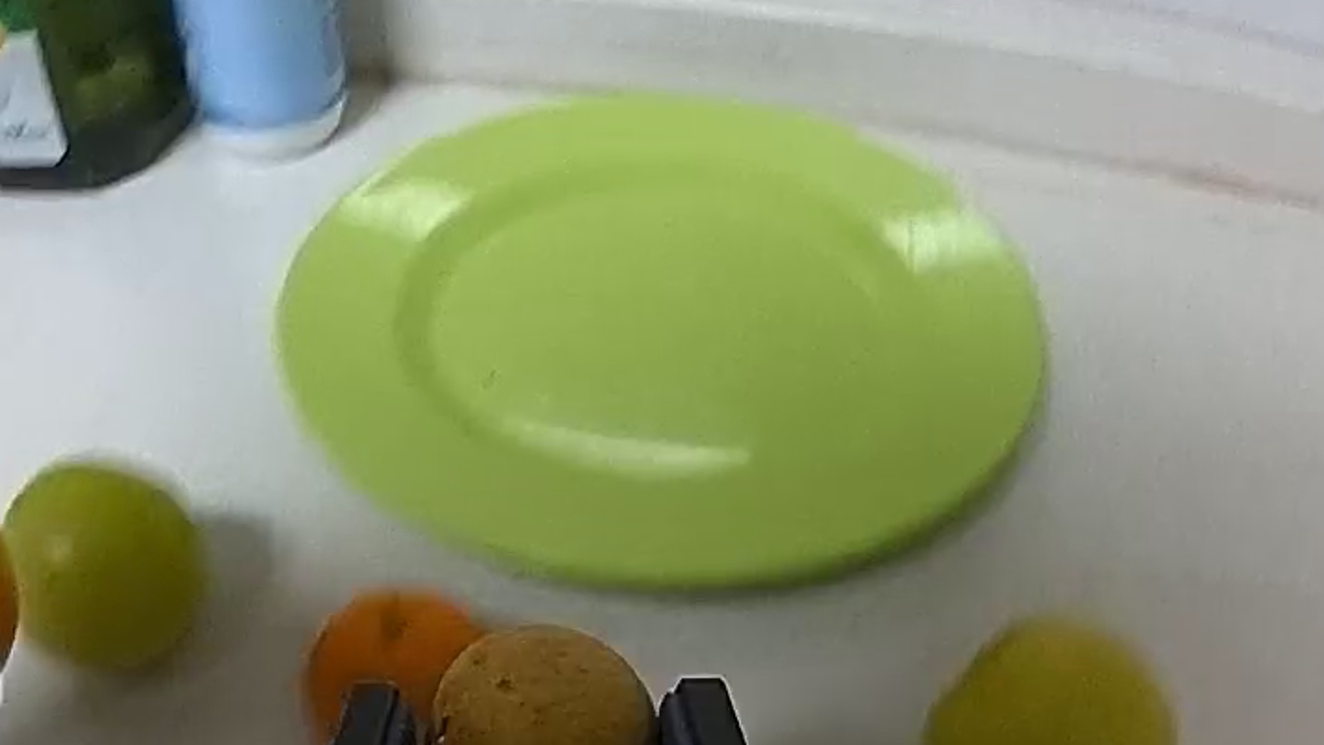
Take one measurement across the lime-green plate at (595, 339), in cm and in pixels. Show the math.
True span ≈ 21.4 cm
Opposite edges: (279, 341), (1042, 341)
Span in the image = 1042 − 279 = 763 px
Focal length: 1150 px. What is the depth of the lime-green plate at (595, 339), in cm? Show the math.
Depth = focal length × true span / span in the image = 1150 × 21.4 / 763 = 32.3 cm
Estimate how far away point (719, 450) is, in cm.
29.4
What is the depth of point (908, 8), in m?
0.40
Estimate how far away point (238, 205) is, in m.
0.41
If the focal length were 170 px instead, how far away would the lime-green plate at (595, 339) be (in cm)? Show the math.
Depth = focal length × true span / span in the image = 170 × 21.4 / 763 = 4.8 cm
